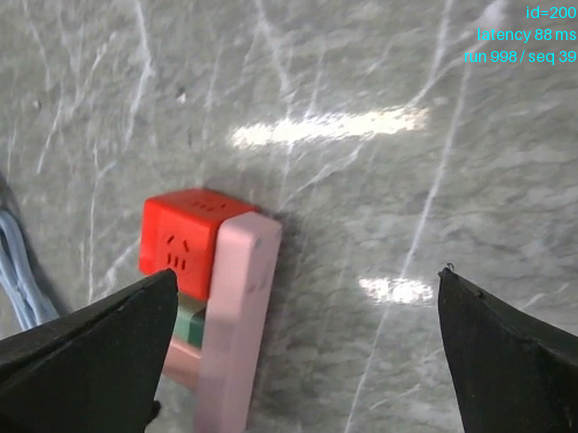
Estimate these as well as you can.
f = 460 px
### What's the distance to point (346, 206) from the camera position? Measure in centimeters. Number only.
32.0

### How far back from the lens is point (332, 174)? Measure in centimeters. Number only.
32.1

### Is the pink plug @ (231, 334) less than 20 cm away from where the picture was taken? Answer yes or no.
no

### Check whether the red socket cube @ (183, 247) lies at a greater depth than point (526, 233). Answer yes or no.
yes

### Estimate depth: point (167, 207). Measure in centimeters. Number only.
31.8

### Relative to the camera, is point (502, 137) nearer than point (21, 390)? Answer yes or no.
no

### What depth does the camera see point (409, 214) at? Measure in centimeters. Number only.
29.9

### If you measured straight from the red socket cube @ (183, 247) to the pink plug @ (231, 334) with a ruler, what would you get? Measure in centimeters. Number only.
7.0

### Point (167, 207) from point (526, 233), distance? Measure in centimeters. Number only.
23.2

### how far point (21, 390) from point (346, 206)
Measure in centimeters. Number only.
26.0

